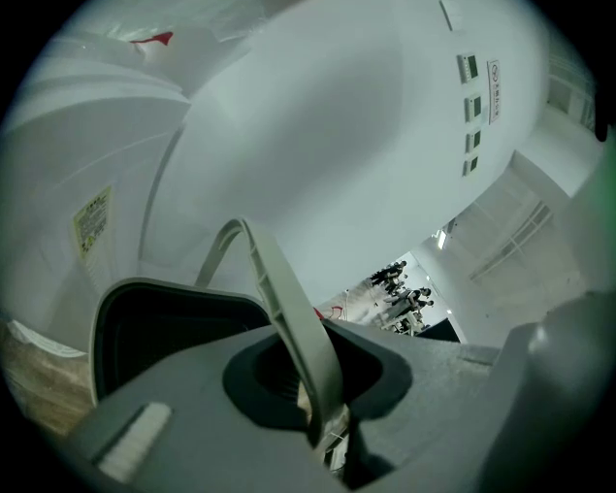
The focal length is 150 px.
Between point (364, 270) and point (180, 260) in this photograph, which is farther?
point (364, 270)

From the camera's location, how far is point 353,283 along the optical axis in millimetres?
857

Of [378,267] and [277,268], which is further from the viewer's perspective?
[378,267]

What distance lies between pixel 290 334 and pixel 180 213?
1.187ft

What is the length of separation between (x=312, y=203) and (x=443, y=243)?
5.08 m

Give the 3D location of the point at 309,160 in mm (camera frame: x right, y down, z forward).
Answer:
(4, -171, 266)

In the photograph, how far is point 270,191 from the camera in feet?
0.98

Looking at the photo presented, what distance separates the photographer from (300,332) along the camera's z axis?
0.263 feet

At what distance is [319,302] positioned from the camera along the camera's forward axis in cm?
95.4

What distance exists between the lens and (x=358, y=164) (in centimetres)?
29.3

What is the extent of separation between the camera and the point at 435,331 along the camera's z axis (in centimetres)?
119.4

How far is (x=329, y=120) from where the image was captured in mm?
213

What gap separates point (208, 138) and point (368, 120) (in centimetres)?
29.5

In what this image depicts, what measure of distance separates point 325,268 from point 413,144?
52.4 cm

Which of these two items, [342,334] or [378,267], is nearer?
[342,334]

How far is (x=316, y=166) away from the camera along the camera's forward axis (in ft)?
0.92

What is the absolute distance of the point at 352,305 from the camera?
110.23 inches

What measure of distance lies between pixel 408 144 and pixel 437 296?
18.307ft

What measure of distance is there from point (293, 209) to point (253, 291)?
1.472 ft

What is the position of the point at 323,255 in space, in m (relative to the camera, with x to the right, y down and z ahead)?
(0.057, 0.034, 0.536)

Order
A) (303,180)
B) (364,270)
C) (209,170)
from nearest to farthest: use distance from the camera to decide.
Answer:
(209,170)
(303,180)
(364,270)

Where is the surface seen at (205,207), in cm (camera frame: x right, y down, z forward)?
(-22.8, -8.7, 28.0)

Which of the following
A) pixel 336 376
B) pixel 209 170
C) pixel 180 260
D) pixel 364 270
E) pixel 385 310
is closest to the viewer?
pixel 336 376
